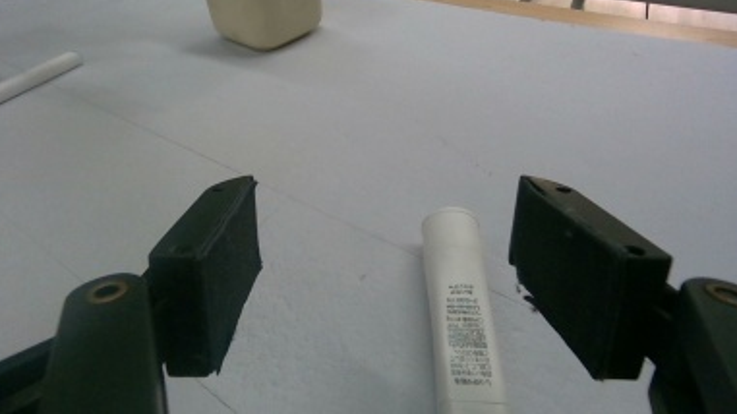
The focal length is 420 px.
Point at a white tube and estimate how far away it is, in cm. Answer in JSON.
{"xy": [461, 306], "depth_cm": 14.4}
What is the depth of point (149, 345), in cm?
5.5
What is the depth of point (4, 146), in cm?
27.1
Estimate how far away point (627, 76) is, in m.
0.30
